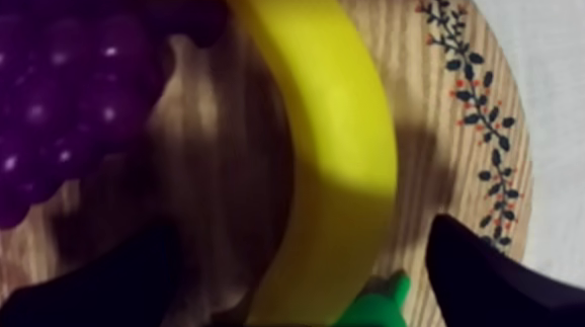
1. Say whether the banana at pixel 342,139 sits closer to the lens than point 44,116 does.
No.
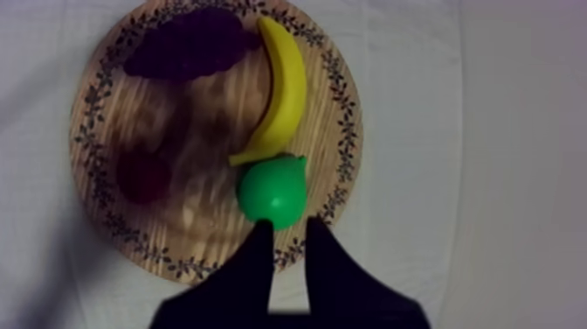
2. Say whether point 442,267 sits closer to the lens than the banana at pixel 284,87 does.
No.
